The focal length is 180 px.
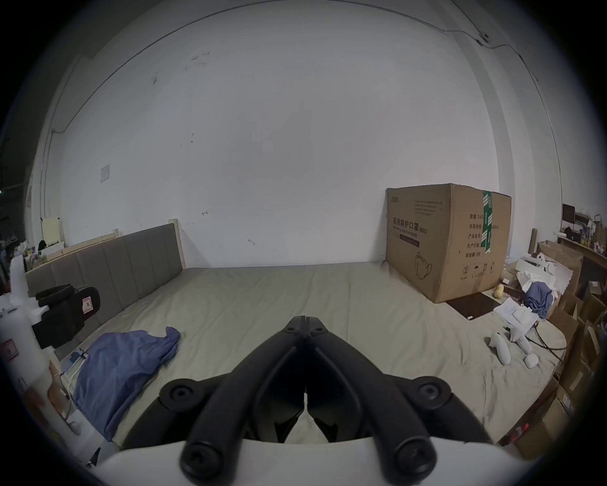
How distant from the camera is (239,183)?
1.096m

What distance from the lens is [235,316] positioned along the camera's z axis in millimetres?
631

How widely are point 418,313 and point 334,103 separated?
126.9 centimetres

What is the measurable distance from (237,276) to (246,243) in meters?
0.255

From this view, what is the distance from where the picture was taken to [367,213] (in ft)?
3.719

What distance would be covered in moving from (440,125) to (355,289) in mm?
1373

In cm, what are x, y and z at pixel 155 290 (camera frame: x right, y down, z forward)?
(-87.8, 28.1, 81.0)

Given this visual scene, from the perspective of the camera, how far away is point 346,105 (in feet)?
3.106

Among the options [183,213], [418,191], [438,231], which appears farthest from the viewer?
[183,213]

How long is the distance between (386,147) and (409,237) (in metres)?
0.626

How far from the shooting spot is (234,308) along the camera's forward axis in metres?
0.684

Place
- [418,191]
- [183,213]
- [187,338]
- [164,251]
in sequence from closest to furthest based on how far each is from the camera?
[187,338] < [418,191] < [164,251] < [183,213]

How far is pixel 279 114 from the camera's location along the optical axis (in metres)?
0.978

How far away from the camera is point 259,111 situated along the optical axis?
97.1 centimetres

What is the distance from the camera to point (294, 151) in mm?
1043

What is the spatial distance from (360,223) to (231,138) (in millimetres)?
1048

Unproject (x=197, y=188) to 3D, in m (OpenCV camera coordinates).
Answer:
(-0.748, -0.389, 1.100)

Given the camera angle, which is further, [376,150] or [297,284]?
[376,150]

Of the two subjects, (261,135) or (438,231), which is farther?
(261,135)

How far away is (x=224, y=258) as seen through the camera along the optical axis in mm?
1211

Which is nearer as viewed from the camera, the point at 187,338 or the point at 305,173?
the point at 187,338

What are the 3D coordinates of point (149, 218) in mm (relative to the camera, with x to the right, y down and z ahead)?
(-1300, -209, 1146)

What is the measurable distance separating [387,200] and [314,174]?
519 millimetres
